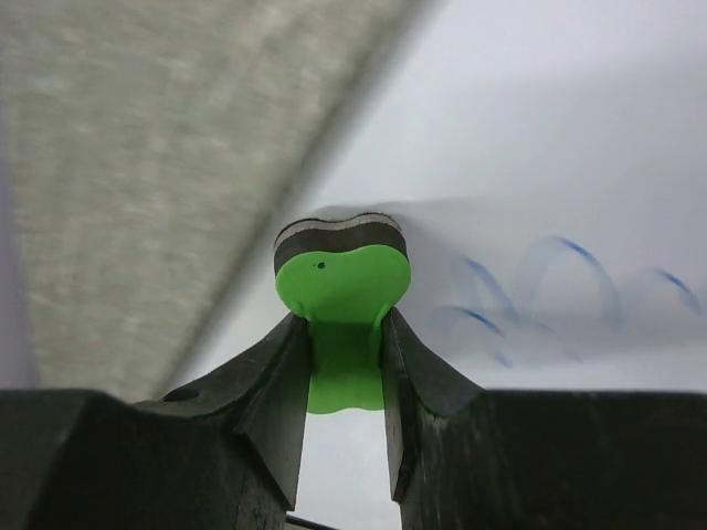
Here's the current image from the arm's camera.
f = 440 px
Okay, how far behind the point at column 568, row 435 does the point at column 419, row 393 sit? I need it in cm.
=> Approx. 4.4 centimeters
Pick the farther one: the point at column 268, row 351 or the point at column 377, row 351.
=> The point at column 377, row 351
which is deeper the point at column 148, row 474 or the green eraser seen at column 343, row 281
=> The green eraser seen at column 343, row 281
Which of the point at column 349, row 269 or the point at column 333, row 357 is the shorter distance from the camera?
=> The point at column 349, row 269
